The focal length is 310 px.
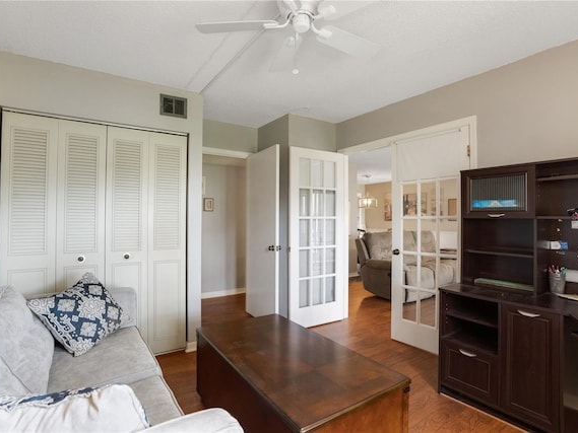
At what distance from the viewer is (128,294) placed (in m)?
2.30

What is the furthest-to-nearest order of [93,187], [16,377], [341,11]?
1. [93,187]
2. [341,11]
3. [16,377]

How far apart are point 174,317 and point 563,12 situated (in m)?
3.58

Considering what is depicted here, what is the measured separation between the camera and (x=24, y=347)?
54.8 inches

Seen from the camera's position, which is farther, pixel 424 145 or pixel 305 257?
pixel 305 257

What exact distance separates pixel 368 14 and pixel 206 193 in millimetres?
3669

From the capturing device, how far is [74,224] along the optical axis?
2449mm

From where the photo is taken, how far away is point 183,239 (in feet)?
9.58

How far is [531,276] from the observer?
7.26ft

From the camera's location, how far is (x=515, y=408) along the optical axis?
184 cm

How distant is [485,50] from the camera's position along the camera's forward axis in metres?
2.19

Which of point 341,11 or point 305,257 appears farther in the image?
point 305,257

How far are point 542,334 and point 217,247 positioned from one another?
4162 mm

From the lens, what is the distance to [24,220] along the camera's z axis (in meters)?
2.27

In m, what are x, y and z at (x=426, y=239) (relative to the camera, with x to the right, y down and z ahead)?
(1.30, 0.22, 2.92)

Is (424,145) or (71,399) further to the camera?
(424,145)

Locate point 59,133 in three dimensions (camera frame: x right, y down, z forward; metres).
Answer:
(-1.82, -0.66, 2.40)

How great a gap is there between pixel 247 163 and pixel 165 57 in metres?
1.82

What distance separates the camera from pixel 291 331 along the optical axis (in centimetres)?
207

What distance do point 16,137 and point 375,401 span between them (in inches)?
116

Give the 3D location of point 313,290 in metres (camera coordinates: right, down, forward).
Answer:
(0.29, 0.88, 3.64)

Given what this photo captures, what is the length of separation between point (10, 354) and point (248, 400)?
1.04 meters

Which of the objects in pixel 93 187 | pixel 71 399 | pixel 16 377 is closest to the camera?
pixel 71 399
